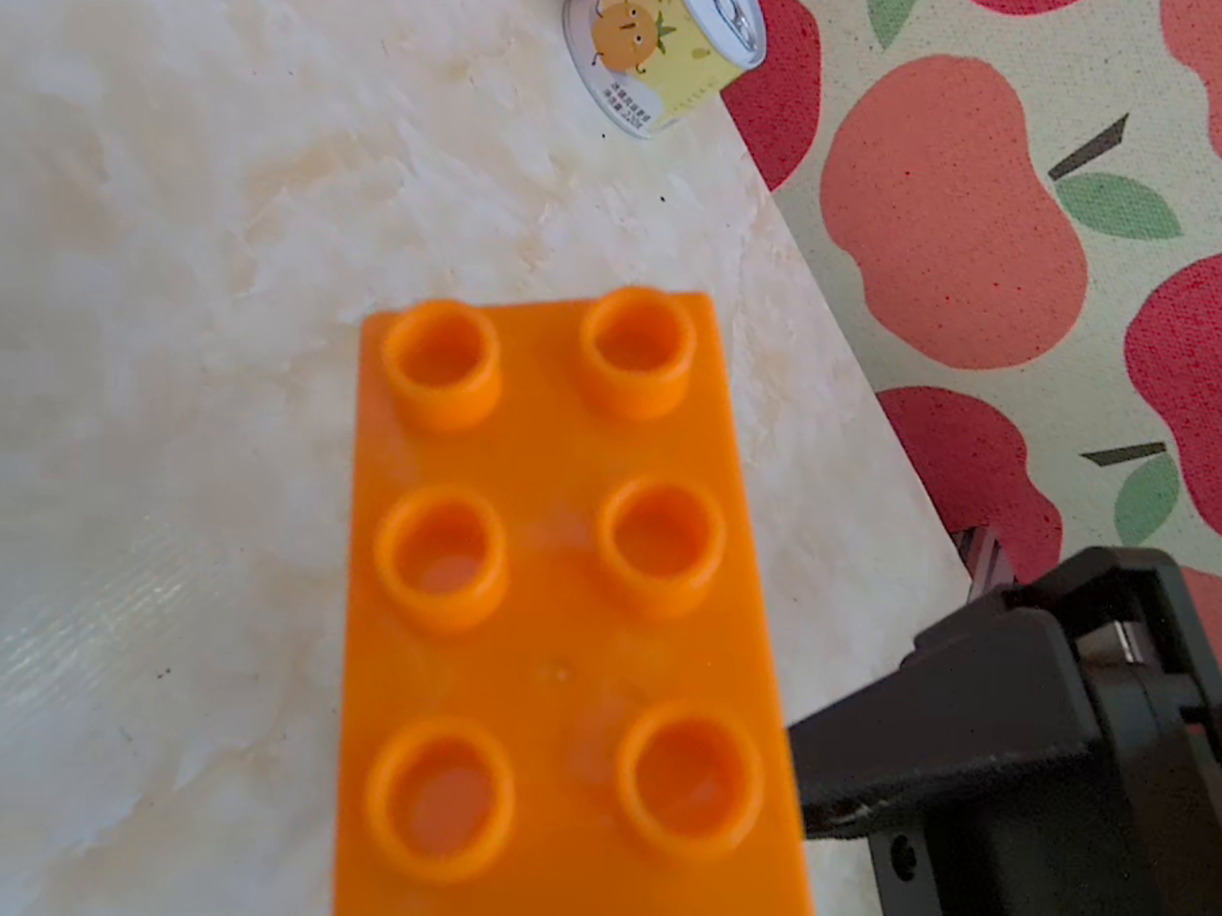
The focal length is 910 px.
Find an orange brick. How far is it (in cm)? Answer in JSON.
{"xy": [536, 417], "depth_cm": 7.4}
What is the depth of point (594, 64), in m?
0.420
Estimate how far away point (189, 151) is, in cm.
25.9
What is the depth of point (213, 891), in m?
0.204
